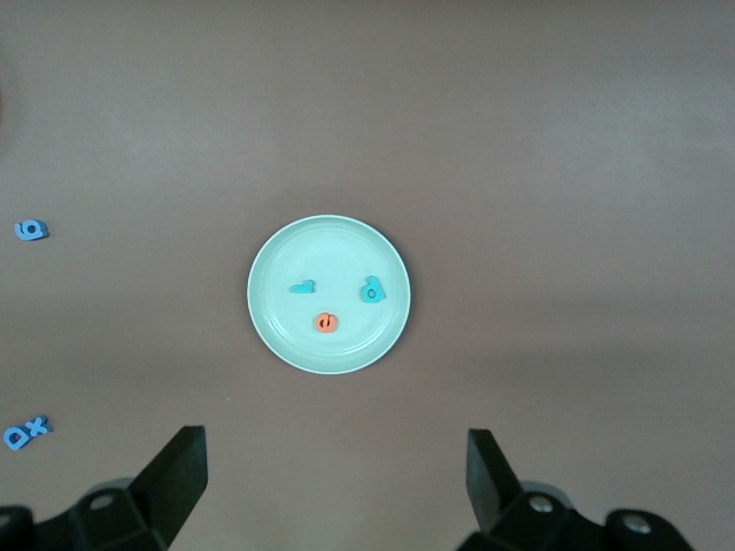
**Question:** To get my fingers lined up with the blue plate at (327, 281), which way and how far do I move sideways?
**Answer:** 0.039 metres to the left.

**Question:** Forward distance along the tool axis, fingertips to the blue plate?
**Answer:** 0.398 metres.

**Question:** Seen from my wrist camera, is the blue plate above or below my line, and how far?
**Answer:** 0.008 metres up.

